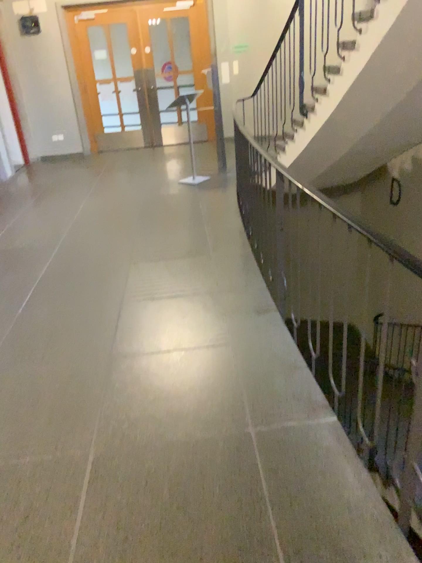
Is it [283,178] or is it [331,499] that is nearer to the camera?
[331,499]

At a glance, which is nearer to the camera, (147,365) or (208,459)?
(208,459)

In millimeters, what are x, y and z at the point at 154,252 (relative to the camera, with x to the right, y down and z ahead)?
(-473, -189, 3926)

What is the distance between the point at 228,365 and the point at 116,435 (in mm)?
682

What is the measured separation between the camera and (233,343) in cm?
262

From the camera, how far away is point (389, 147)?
453cm

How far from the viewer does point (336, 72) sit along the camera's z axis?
3592mm

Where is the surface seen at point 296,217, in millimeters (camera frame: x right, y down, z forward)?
(422, -280, 2268)

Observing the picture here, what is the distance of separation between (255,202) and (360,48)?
1265 mm

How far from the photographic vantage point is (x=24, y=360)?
104 inches

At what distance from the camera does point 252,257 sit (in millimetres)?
3715

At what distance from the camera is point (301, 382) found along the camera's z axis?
2260 mm

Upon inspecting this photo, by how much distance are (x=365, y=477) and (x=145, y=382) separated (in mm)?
1119

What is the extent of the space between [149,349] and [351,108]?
8.26ft

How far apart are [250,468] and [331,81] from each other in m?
3.06

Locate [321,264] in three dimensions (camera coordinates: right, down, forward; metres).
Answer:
(0.49, -0.05, 2.06)

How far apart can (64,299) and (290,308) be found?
1.64 m

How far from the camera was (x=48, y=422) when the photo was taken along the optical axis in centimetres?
215

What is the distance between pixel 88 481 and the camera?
1825 mm

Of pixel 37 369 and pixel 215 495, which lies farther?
pixel 37 369

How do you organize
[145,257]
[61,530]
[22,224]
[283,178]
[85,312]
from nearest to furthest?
1. [61,530]
2. [283,178]
3. [85,312]
4. [145,257]
5. [22,224]

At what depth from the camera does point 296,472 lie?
1.78 meters

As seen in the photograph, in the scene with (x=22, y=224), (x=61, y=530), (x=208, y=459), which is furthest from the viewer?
(x=22, y=224)
